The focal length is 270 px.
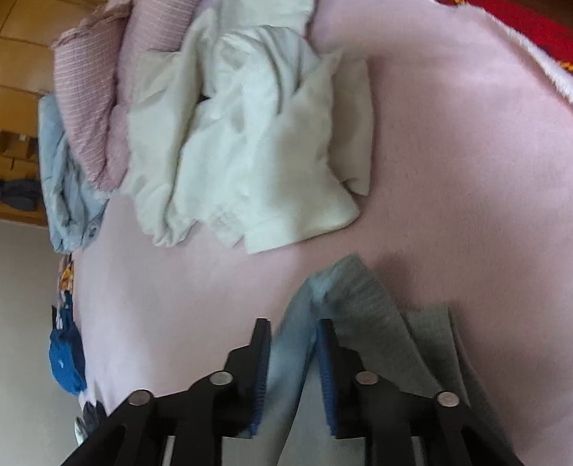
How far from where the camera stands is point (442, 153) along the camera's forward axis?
12.1 cm

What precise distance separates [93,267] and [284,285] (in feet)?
2.436

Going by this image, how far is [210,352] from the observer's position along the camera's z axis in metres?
0.219

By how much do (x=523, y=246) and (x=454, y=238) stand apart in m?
0.037

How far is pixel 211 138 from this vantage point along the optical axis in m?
0.200

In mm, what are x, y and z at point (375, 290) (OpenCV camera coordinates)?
(44, 28, 124)

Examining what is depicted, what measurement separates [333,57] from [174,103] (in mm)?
151

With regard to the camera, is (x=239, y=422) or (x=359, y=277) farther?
(x=359, y=277)

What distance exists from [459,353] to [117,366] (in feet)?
1.867

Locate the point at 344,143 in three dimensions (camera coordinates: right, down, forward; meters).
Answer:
(0.034, -0.054, 0.154)

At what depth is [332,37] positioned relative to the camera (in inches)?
7.21

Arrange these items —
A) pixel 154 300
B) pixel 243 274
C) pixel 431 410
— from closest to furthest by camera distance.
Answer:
pixel 431 410 → pixel 243 274 → pixel 154 300

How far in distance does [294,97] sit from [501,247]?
142mm

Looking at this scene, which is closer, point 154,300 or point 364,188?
point 364,188

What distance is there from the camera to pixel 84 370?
0.740 metres

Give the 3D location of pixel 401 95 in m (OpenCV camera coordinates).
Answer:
(0.070, -0.087, 0.140)

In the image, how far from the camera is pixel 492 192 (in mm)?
101

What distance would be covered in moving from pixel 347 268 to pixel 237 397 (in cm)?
8.1

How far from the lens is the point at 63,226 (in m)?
0.576

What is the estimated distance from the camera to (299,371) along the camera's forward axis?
0.132 m

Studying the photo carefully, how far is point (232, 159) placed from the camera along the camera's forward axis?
0.620 ft

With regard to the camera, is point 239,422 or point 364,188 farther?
point 364,188

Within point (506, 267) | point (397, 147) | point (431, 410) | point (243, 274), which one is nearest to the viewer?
point (431, 410)
